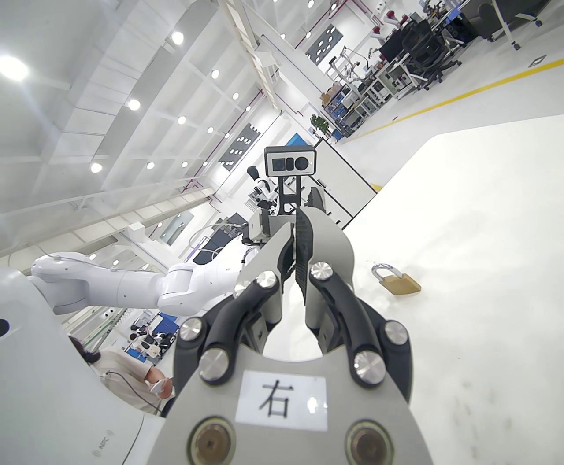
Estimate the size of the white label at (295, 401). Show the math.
Actual size: about 2.5 cm
Endpoints: (239, 396), (327, 404)
Apparent size = sqrt((327 - 239)^2 + (404 - 396)^2) = 88 px
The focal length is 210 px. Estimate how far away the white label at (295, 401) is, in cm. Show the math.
Distance = focal length * actual size / apparent size = 210 * 2.5 / 88 = 6.0 cm
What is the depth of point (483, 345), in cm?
18.0
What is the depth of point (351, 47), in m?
5.754
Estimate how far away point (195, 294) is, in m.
0.483
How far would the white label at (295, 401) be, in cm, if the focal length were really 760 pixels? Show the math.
Distance = focal length * actual size / apparent size = 760 * 2.5 / 88 = 21.6 cm
